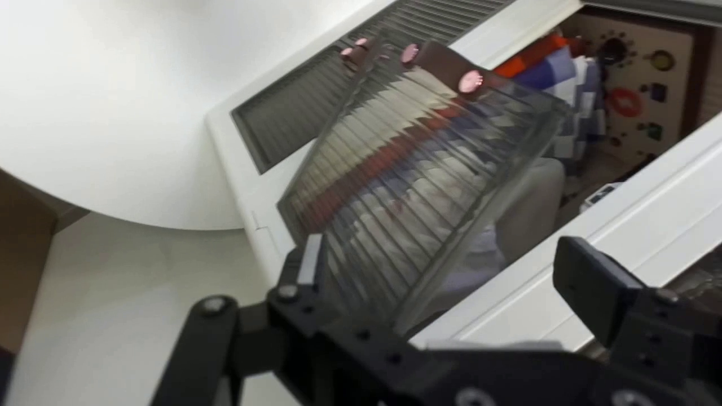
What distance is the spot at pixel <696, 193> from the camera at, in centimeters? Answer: 23.2 centimeters
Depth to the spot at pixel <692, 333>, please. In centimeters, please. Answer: 10.3 centimeters
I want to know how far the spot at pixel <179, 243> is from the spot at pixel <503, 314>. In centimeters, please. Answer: 91.1 centimeters
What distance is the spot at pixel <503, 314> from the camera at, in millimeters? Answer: 228 millimeters
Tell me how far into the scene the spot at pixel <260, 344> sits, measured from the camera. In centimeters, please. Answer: 11.1 centimeters
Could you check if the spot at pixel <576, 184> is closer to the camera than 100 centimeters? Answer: Yes
